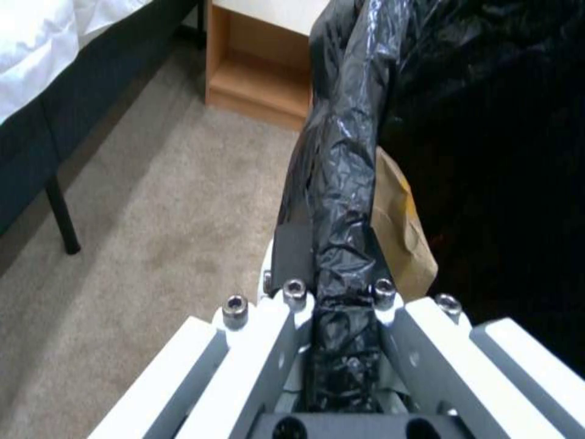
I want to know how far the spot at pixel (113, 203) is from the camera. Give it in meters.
approx. 0.737m
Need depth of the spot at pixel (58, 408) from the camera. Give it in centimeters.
approx. 48.6cm
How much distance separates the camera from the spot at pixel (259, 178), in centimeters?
approx. 92.3cm
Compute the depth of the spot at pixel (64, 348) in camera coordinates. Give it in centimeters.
approx. 53.5cm
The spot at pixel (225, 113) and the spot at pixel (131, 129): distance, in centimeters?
approx. 31.5cm
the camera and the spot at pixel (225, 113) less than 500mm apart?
no
